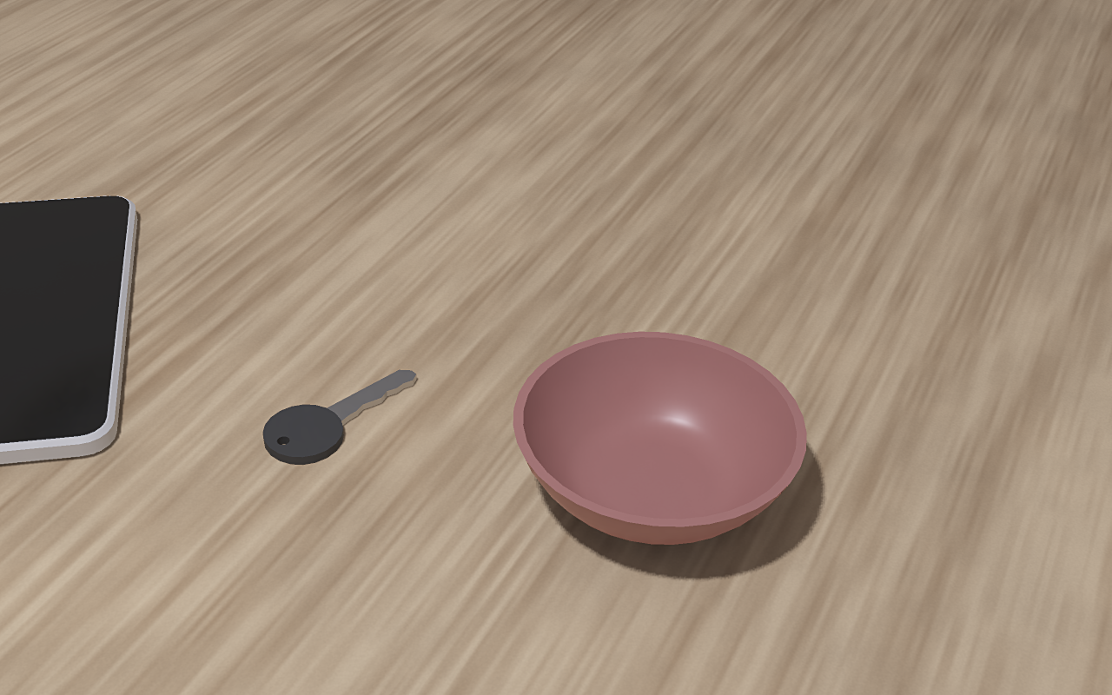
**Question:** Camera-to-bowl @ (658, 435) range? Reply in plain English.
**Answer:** The photo places the bowl @ (658, 435) at a depth of 43.4 cm.

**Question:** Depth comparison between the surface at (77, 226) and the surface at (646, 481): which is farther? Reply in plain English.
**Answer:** Between the surface at (77, 226) and the surface at (646, 481), the one lying at greater depth is the surface at (77, 226).

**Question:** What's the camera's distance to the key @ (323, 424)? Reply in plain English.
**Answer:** Along the camera's viewing axis, the key @ (323, 424) is 43.4 cm out.

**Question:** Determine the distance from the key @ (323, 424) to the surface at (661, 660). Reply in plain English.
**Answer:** A straight line from the key @ (323, 424) to the surface at (661, 660) would be 13.7 cm long.

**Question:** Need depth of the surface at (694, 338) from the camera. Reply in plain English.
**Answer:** From the lens, the surface at (694, 338) is about 43.6 cm away.

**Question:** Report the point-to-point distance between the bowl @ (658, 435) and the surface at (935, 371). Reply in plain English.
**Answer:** Taking depth into account, the bowl @ (658, 435) and the surface at (935, 371) are 10.8 cm apart.

